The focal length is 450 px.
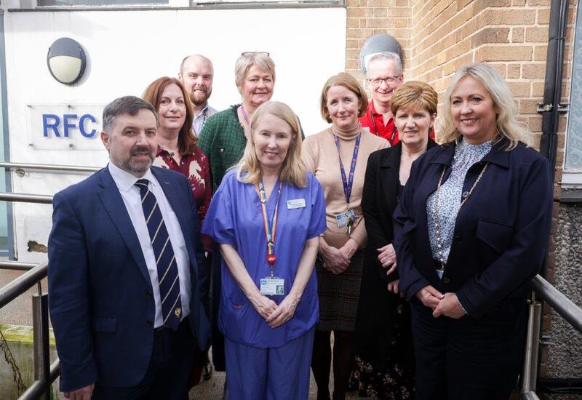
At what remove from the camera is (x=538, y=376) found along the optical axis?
10.0 feet

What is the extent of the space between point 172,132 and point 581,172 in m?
2.68

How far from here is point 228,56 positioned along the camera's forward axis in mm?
5102

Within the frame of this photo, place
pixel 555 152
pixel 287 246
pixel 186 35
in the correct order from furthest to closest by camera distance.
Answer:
1. pixel 186 35
2. pixel 555 152
3. pixel 287 246

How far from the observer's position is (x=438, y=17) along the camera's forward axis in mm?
3750

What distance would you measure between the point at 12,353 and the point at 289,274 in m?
2.54

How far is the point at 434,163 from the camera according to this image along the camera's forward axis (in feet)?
6.72

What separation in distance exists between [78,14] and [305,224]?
4590 mm

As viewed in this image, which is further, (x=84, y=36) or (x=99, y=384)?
(x=84, y=36)

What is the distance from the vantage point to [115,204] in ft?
5.60

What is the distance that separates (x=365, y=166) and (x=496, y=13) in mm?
1205

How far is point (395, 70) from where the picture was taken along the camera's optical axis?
3156 millimetres

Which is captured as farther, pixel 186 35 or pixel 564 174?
pixel 186 35

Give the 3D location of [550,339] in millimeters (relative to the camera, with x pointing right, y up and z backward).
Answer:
(1780, -956, -3076)

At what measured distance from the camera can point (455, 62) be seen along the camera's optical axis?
3238mm

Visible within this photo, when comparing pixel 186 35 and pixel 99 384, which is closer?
pixel 99 384

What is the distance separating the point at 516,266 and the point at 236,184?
4.11ft

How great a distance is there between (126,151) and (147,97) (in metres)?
0.75

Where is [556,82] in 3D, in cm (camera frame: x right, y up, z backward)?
(158, 70, -267)

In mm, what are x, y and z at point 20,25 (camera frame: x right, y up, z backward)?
(-3197, 2061, -5301)

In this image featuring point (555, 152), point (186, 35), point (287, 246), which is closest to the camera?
point (287, 246)

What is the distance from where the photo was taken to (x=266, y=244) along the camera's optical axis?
2.07 m

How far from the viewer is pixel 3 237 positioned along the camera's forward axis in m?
5.95
